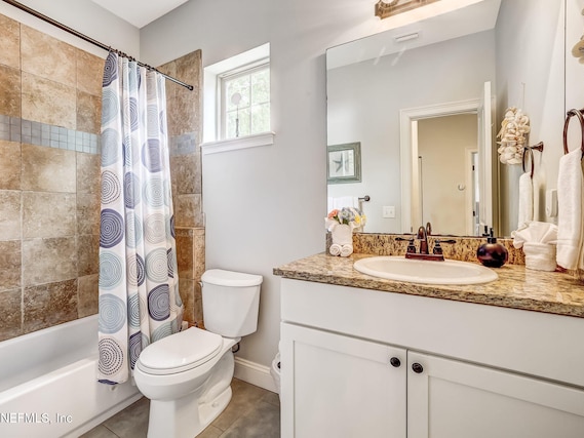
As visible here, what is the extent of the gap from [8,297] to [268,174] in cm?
172

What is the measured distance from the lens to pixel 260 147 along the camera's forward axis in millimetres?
1802

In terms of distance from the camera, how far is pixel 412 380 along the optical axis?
2.93 ft

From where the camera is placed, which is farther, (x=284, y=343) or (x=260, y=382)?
(x=260, y=382)

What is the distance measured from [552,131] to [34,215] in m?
2.69

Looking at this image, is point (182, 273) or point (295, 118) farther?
point (182, 273)

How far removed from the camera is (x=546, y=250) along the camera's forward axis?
102cm

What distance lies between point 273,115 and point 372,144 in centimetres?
65

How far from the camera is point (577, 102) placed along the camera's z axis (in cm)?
89

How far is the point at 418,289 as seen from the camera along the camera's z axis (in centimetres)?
87

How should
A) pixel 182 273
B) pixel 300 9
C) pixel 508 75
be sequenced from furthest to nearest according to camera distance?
1. pixel 182 273
2. pixel 300 9
3. pixel 508 75

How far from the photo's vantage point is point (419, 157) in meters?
1.37

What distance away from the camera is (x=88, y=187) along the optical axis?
6.73ft

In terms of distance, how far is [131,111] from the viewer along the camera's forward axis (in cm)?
163

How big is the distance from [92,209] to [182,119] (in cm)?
95

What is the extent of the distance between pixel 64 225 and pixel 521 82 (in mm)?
2666

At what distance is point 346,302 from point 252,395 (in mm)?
1207

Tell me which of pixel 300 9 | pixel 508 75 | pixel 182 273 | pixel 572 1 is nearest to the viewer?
pixel 572 1

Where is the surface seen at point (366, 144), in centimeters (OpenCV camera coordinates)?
(39, -40, 149)

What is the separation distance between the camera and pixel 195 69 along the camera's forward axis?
2.08 m

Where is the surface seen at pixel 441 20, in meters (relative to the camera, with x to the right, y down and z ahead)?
(0.69, -0.92, 1.31)

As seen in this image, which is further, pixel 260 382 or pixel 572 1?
pixel 260 382

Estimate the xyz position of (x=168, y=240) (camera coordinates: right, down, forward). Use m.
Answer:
(-0.80, 0.14, 1.80)
